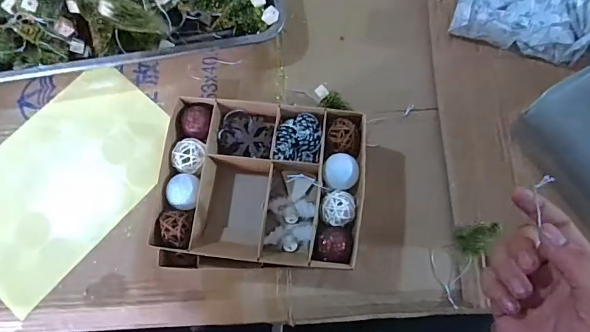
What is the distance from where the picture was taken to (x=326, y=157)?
1.508ft

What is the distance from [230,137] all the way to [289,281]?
17.8 centimetres

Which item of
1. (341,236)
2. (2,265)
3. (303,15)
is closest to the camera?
(341,236)

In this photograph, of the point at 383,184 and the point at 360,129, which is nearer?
the point at 360,129

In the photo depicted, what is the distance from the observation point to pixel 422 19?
564mm

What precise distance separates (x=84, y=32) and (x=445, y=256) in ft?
1.74

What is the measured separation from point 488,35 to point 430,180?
0.19 metres

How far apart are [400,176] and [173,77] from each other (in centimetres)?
32.4

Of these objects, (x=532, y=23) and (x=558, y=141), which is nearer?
(x=558, y=141)

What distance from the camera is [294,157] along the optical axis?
0.46 m

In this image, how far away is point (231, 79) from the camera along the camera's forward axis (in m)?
0.56

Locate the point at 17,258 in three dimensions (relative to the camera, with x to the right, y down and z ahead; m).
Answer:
(-0.328, 0.109, 0.504)

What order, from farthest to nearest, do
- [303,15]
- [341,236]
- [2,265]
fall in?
[303,15]
[2,265]
[341,236]

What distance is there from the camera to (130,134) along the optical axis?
1.791ft

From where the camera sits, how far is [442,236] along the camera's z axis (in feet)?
1.61

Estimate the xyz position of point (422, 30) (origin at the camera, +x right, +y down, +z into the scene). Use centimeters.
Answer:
(16.8, -17.9, 56.3)

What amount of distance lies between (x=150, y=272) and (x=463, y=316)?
0.36 m

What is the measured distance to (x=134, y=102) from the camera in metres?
0.56

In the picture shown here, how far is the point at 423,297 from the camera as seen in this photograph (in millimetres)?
487

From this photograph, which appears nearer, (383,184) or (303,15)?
(383,184)

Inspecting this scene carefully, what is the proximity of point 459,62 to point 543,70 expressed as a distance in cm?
10.0

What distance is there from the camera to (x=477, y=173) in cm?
50.3

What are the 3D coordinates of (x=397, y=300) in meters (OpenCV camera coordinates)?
(0.118, 0.154, 0.490)
